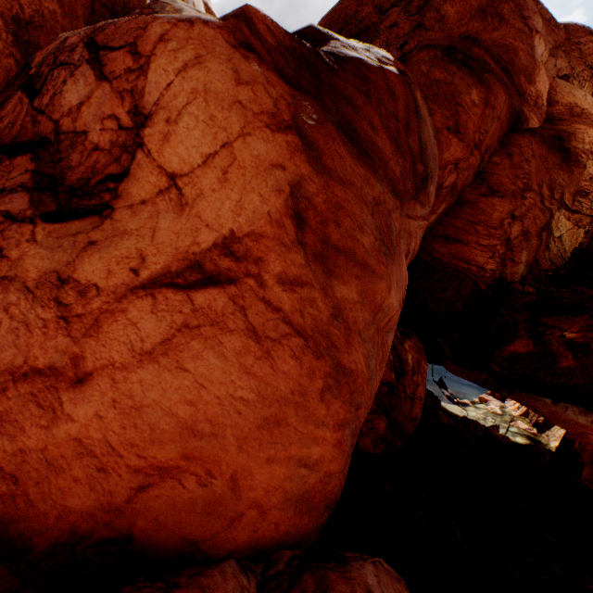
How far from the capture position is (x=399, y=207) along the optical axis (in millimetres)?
10281

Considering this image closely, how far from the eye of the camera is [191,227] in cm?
687

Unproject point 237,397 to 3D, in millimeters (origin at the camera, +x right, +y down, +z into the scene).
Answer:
(-1286, 2218, 6480)

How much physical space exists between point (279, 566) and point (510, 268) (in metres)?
18.9

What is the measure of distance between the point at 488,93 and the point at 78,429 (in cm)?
2174

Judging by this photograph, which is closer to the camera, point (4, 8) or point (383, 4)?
point (4, 8)

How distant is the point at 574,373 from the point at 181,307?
663 inches

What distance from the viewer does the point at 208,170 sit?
22.9 feet

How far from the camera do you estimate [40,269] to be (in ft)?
19.7

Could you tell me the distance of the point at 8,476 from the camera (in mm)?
5633

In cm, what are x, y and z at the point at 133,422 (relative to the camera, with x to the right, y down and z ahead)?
(-328, 253, 598)

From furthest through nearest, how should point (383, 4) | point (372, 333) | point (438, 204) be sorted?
point (383, 4) → point (438, 204) → point (372, 333)

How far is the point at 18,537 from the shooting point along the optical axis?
19.0 feet

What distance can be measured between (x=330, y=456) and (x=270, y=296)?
444 cm

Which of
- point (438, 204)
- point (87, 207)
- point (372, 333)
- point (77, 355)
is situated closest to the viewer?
point (77, 355)

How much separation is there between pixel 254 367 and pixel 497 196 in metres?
17.9

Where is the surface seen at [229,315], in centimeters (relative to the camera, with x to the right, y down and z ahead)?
(-151, 43, 666)

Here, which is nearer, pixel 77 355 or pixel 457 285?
pixel 77 355

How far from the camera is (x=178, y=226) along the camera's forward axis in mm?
6848

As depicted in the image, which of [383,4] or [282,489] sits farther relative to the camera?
[383,4]

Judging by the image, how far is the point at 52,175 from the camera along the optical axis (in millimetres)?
7316

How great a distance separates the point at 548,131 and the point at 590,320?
1225 cm

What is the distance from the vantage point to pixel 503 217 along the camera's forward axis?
17188 millimetres
